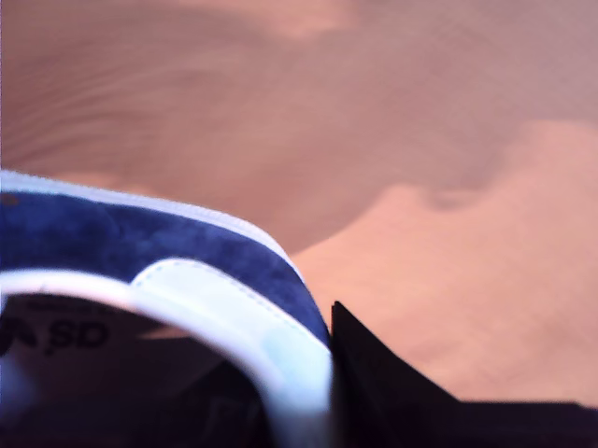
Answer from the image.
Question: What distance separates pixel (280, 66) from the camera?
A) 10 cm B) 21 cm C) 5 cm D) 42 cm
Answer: B

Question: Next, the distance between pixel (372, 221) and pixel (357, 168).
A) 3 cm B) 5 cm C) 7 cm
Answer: A

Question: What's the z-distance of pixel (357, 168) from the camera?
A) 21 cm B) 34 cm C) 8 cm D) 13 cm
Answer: A

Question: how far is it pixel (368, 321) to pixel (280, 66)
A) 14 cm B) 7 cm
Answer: A

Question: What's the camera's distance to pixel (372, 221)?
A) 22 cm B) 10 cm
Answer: A

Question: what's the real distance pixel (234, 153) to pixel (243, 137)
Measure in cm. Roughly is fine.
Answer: 1 cm.

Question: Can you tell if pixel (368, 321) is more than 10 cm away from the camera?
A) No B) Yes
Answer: B

